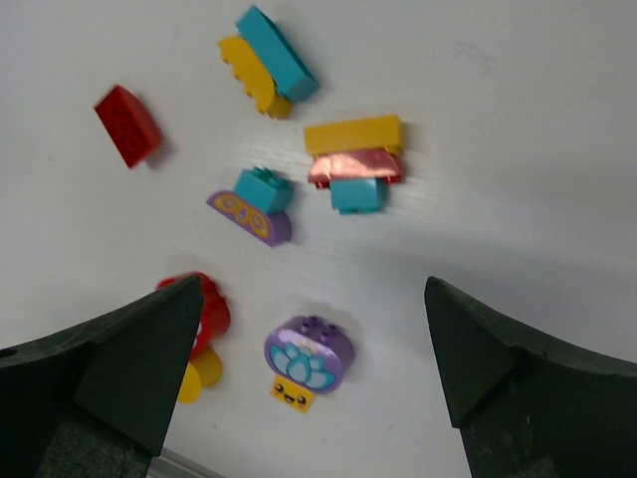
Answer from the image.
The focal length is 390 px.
how far away is the spot at pixel [558, 53] from the spot at pixel [397, 168]
Report lengths in cm. Number only.
=> 12.4
how far away is the spot at pixel [382, 106] from the spot at pixel [115, 54]
Report lengths in cm. Number only.
=> 24.6
how far away is the spot at pixel [228, 93] from the spot at pixel [339, 228]
Report lengths in cm. Number only.
=> 14.2
For the spot at pixel [115, 54] and the spot at pixel [339, 228], whose distance to the camera is larger?
=> spot at pixel [115, 54]
